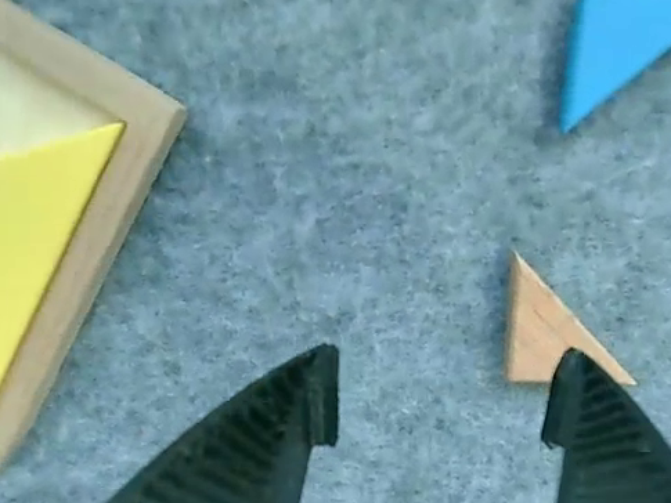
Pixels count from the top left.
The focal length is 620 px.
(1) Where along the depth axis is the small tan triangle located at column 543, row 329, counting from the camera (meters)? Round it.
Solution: The camera is 0.16 meters from the small tan triangle located at column 543, row 329.
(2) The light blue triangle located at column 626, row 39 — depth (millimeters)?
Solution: About 145 millimeters.
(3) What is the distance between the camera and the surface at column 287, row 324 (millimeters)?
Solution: I'd estimate 177 millimeters.
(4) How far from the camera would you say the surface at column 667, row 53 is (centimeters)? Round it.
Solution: Approximately 15 centimeters.
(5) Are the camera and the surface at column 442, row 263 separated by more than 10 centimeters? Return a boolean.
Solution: true
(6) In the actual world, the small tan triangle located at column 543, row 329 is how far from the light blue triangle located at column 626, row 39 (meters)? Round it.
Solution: approx 0.08 meters
